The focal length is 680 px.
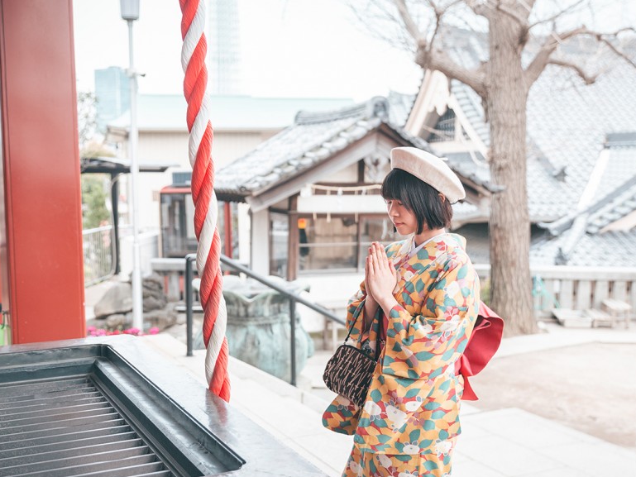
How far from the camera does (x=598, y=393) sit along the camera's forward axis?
25.5 ft

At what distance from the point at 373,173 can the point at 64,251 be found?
30.2 ft

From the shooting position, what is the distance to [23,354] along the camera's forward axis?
1835mm

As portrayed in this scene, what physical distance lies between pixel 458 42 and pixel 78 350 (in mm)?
17307

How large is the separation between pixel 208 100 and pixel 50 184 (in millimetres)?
1662

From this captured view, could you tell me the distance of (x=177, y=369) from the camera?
1717 millimetres

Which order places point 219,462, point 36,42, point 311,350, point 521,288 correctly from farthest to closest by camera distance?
point 521,288 → point 311,350 → point 36,42 → point 219,462

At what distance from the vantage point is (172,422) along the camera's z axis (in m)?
1.39

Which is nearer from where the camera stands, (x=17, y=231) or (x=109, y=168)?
(x=17, y=231)

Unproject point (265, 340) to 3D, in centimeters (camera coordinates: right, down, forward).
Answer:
(-54, 105, 699)

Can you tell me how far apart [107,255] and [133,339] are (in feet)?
44.6

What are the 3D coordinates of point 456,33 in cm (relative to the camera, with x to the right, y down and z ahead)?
(353, -522, 1782)

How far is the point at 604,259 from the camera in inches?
504

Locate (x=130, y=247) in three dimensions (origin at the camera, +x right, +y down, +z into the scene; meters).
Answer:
(-4.37, 0.21, 15.71)

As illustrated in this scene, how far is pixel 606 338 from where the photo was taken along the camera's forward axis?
10.5 m

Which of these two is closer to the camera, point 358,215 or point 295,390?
point 295,390

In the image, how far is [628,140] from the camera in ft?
48.6

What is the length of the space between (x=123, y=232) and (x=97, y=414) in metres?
17.7

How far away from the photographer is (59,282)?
9.32ft

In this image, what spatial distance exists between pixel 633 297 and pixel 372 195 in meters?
4.71

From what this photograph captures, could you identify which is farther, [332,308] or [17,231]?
[332,308]

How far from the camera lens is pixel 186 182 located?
740 inches

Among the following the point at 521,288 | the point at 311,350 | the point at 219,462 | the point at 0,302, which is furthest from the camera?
the point at 521,288
